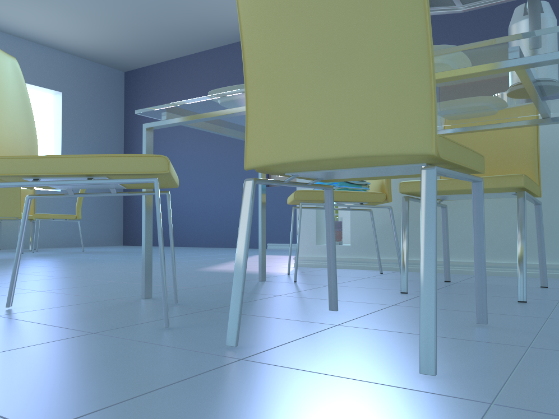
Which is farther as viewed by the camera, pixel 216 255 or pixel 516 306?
pixel 216 255

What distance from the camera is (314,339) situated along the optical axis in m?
0.97

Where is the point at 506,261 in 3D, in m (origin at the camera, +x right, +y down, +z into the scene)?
(1.04, 0.24, 2.29)

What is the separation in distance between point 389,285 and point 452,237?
26.6 inches

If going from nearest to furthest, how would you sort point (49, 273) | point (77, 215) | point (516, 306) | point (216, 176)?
point (516, 306) < point (49, 273) < point (77, 215) < point (216, 176)

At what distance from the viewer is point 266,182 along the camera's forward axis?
981 mm

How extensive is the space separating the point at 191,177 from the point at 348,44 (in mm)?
5693

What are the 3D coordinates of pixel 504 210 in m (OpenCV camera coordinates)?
(1.04, 0.00, 2.30)

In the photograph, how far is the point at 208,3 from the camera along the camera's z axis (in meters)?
5.01

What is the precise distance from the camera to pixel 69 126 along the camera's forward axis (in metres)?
6.40

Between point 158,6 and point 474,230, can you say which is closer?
point 474,230

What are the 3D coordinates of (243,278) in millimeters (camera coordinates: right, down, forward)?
(-66, 127, 911)

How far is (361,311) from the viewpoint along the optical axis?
1304mm

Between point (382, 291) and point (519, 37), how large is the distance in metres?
1.01

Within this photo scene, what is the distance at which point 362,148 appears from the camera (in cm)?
81

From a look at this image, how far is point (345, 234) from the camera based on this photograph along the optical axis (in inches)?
123

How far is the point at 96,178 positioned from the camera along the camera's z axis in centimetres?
112

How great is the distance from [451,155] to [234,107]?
2.56 feet

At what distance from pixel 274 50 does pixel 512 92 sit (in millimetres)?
755

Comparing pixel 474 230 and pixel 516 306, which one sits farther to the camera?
pixel 516 306

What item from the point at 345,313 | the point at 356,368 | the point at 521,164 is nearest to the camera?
the point at 356,368

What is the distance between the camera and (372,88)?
81cm

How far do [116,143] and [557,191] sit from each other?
19.8 ft
